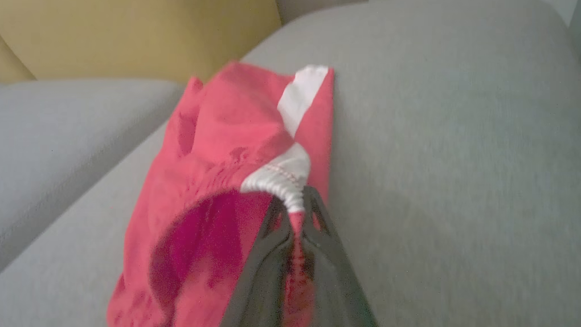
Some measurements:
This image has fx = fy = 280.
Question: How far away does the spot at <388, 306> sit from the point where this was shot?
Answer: It's about 14.3 centimetres away.

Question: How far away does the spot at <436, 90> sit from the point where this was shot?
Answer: It's about 24.3 centimetres away.

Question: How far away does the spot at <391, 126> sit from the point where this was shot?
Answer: It's about 22.3 centimetres away.

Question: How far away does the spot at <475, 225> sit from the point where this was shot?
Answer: It's about 16.2 centimetres away.

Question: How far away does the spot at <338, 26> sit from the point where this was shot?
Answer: It's about 40.1 centimetres away.

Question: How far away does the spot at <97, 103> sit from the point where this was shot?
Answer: It's about 50.3 centimetres away.

